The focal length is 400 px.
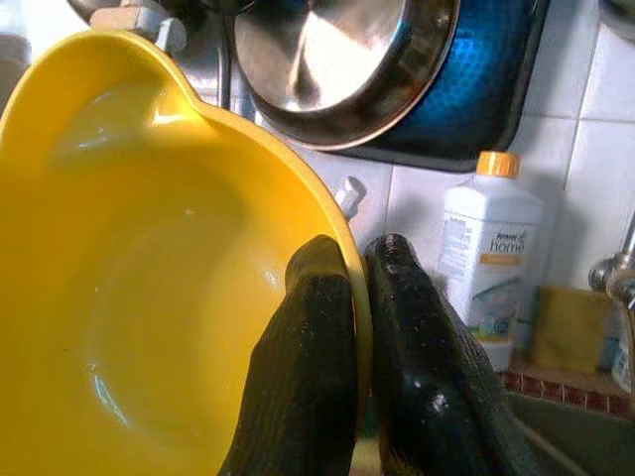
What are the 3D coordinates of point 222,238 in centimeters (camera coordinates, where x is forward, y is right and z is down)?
(14.0, -3.2, 0.3)

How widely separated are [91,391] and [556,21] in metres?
0.519

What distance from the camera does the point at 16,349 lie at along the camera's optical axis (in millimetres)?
142

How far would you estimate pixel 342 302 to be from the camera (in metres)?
0.069

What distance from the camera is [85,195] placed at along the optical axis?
0.143 meters

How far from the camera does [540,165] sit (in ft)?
1.465

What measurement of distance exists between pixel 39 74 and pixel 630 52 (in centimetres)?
52.0

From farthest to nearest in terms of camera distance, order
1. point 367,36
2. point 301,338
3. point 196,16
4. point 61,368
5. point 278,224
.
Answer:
point 196,16 → point 367,36 → point 61,368 → point 278,224 → point 301,338

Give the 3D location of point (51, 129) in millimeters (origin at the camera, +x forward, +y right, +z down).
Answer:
(130, -86, -33)

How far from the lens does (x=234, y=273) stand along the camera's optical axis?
13.9 centimetres

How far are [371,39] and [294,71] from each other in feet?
0.305

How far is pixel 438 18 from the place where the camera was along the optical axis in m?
0.378

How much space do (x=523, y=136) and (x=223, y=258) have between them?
0.423 meters

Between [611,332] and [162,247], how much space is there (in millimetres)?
474

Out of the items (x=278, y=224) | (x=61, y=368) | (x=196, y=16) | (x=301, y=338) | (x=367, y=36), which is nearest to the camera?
(x=301, y=338)

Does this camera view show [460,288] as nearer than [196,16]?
Yes

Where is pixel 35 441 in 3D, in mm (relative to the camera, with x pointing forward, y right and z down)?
(134, -94, 71)

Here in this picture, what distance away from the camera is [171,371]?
14.5cm

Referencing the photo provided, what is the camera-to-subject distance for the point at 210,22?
485mm

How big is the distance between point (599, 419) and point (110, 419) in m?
0.440

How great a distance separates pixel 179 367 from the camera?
144 mm

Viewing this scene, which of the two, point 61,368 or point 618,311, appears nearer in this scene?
point 61,368
